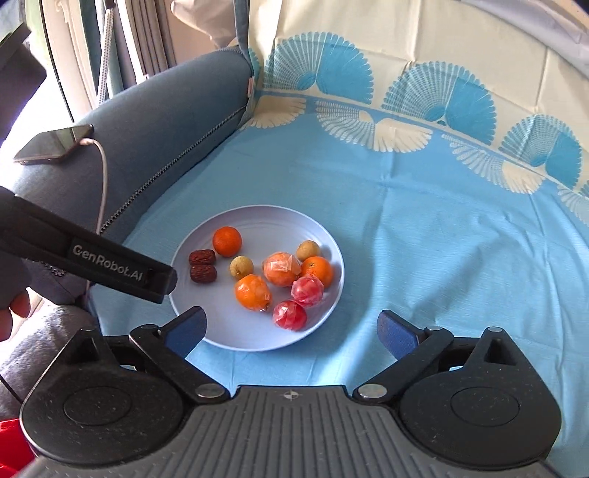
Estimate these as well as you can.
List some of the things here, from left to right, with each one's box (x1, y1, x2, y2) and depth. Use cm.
1. blue sofa armrest: [12, 48, 251, 304]; 36.7 cm
2. white charging cable: [80, 138, 108, 296]; 26.3 cm
3. white round plate: [170, 205, 344, 352]; 35.0 cm
4. brown dried date: [188, 249, 216, 265]; 31.2 cm
5. brown dried date: [190, 264, 217, 283]; 29.8 cm
6. orange fruit: [212, 226, 242, 257]; 32.0 cm
7. orange fruit: [234, 274, 272, 311]; 27.0 cm
8. orange fruit: [262, 252, 301, 287]; 28.1 cm
9. red wrapped candy: [273, 300, 307, 331]; 26.0 cm
10. red wrapped candy: [291, 276, 324, 307]; 25.8 cm
11. orange fruit: [301, 256, 333, 288]; 28.8 cm

